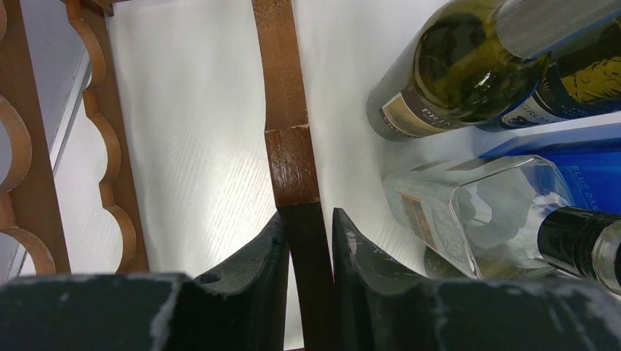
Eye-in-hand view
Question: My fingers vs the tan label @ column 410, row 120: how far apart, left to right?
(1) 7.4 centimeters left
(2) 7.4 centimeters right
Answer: 2

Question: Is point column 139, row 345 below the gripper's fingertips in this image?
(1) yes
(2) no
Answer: 1

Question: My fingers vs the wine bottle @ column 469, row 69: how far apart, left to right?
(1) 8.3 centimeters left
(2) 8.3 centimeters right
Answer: 2

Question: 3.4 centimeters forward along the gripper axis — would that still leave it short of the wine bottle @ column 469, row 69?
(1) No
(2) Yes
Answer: 2

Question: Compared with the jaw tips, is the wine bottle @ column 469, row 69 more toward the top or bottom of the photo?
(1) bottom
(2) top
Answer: 2

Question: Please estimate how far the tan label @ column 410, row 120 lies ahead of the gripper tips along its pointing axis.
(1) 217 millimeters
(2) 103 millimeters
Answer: 2

